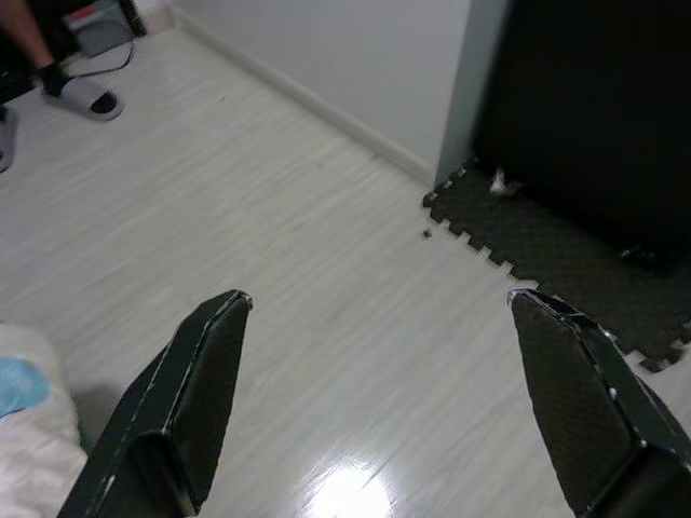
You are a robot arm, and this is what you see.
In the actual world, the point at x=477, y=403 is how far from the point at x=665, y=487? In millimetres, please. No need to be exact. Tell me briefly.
It comes to 768 mm.

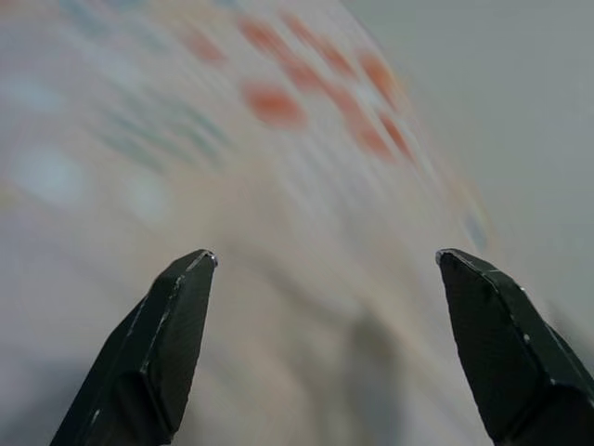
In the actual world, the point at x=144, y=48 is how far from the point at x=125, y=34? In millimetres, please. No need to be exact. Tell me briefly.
It comes to 18 mm.

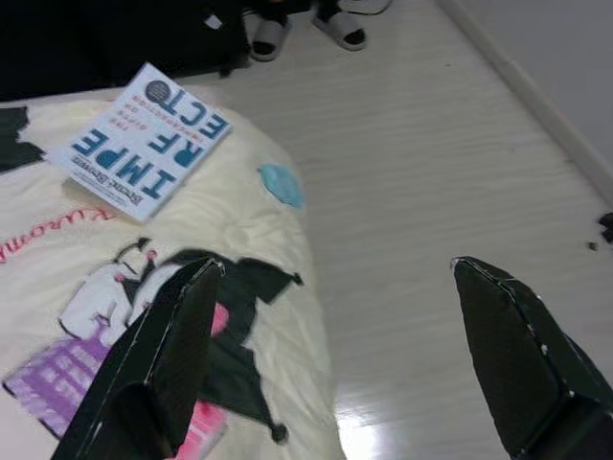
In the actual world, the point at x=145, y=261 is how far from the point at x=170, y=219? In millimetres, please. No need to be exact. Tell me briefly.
It comes to 66 mm.

